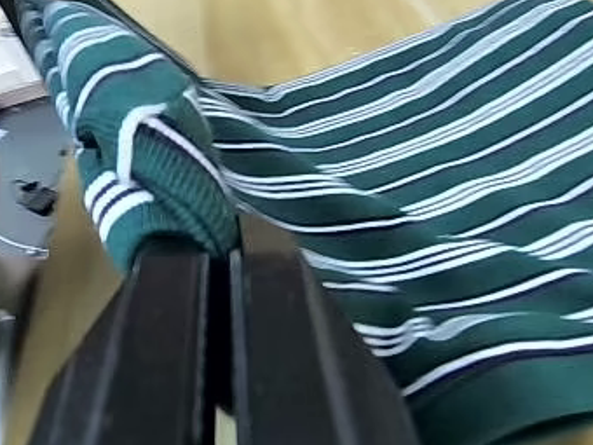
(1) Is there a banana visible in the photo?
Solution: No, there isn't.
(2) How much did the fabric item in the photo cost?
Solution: The photo can't tell us how much the fabric item cost.
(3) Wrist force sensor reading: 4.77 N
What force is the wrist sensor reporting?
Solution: The wrist sensor is reporting a force of 4.77 N.
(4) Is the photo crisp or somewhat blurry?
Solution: Somewhat blurry.
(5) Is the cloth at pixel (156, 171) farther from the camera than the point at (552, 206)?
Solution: no
